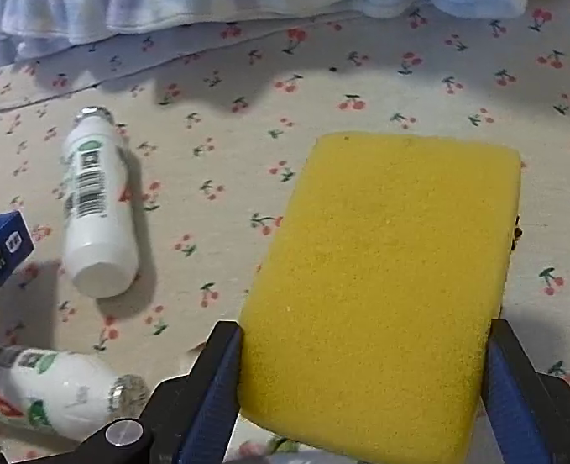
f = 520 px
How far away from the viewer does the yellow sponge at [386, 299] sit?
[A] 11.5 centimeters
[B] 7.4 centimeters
[A] 11.5 centimeters
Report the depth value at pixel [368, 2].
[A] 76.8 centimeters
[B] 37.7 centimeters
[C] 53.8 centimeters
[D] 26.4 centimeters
[D] 26.4 centimeters
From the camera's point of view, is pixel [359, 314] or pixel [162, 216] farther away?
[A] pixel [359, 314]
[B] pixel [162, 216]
[B] pixel [162, 216]
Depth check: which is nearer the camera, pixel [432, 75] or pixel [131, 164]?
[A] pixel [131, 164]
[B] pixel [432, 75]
[B] pixel [432, 75]
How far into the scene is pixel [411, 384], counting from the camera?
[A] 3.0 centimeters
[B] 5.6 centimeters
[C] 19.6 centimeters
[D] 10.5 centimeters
[D] 10.5 centimeters
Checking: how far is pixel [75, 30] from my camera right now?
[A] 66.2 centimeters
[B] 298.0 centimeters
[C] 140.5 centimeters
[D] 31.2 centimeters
[D] 31.2 centimeters
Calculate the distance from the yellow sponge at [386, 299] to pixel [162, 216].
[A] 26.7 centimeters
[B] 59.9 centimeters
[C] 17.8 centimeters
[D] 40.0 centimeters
[C] 17.8 centimeters
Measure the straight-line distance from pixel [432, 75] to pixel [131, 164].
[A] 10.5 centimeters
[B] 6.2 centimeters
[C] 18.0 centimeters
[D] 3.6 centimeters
[C] 18.0 centimeters
